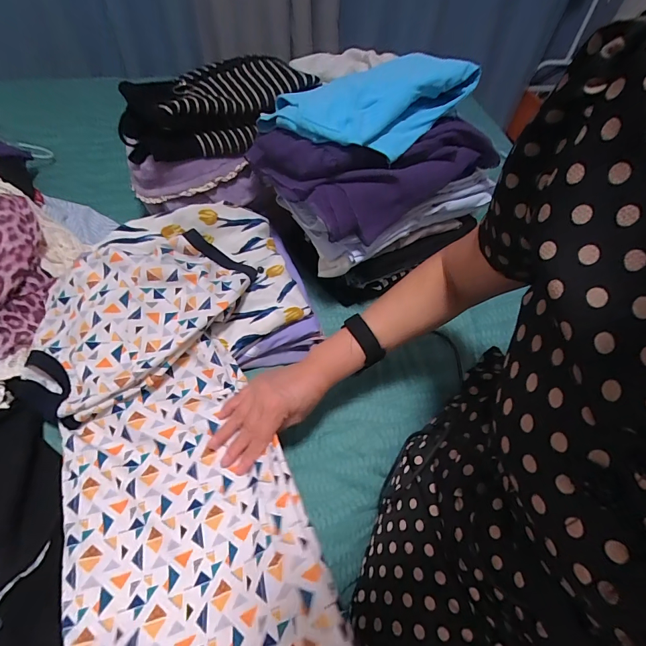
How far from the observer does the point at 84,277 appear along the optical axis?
510 millimetres

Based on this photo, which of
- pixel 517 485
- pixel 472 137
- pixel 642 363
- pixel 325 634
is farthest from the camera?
pixel 472 137

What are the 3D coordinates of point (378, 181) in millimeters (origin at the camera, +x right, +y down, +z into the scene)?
(74, -186, 498)

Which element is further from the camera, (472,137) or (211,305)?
(472,137)

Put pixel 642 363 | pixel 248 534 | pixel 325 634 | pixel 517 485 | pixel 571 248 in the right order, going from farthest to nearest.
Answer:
pixel 248 534 > pixel 325 634 > pixel 517 485 > pixel 571 248 > pixel 642 363

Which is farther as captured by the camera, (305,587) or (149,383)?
(149,383)

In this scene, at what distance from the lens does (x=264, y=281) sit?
0.549m

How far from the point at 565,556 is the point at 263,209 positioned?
1.883 ft

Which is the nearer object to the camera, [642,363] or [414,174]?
[642,363]

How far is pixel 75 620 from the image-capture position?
0.360 m

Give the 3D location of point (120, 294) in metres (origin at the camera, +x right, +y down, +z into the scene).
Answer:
(-0.263, -0.037, 0.489)

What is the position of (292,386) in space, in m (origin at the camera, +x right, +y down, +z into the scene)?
(-0.035, 0.073, 0.431)

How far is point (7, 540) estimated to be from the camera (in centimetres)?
40.4

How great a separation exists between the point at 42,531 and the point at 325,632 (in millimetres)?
336

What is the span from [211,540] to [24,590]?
19.3 centimetres

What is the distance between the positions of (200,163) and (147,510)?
468 millimetres

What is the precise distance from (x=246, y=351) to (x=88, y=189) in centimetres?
58.8

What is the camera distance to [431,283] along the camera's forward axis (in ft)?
1.443

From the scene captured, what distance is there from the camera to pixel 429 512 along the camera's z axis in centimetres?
40.1

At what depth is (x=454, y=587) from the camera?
36.0 centimetres

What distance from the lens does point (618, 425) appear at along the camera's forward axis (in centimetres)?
19.8

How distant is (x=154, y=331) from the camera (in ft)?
1.589

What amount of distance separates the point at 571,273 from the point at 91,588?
19.64 inches
